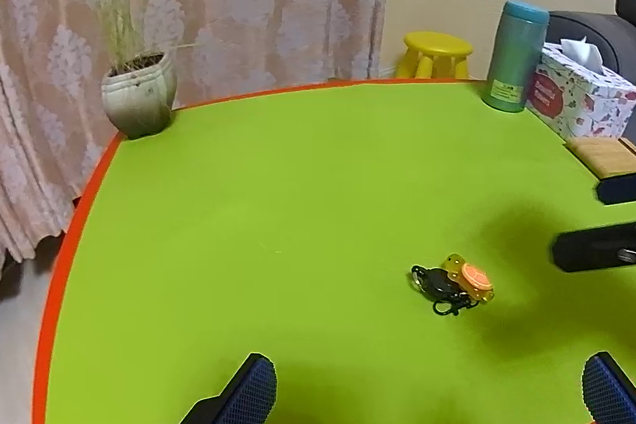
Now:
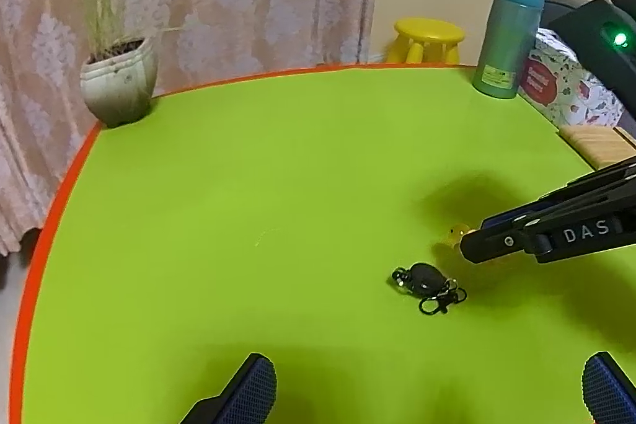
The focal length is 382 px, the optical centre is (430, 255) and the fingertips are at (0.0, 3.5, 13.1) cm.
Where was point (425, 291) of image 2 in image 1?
[440, 294]
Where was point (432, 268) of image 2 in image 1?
[445, 274]
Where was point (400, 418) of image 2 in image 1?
out of view
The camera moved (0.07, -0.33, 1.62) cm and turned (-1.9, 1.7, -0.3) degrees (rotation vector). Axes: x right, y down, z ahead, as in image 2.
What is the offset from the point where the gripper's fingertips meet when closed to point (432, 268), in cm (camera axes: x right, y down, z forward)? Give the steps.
Same point in image 1: (445, 274)
Lens distortion: small
Corrected for the turn = (445, 274) rotated by (1.9, -1.7, 0.3) degrees = (434, 261)
Disparity in y = 261 - 268 = -7 px, too small to triangulate
Estimated depth ≈ 25.0 cm
Right of the camera = (x - centre x) × depth / focal length = (432 - 430) × 25.0 / 382 = 0.1 cm
Down from the camera = (y - centre y) × depth / focal length = (268 - 255) × 25.0 / 382 = 0.9 cm
From the fingertips = (right, down, depth) - fingertips = (0.1, 0.9, 25.0) - (0.0, 3.5, 13.1) = (0.1, -2.6, 11.9) cm
Between the fingers? no
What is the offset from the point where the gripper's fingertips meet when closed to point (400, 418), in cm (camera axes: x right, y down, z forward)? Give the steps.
Same point in image 1: out of view, so can't triangulate
Estimated depth ≈ 19.3 cm
Right of the camera ≈ -1.6 cm
Down from the camera ≈ 8.8 cm
From the fingertips = (right, down, depth) - fingertips = (-1.6, 8.8, 19.3) - (0.0, 3.5, 13.1) = (-1.6, 5.3, 6.2) cm
Between the fingers? no
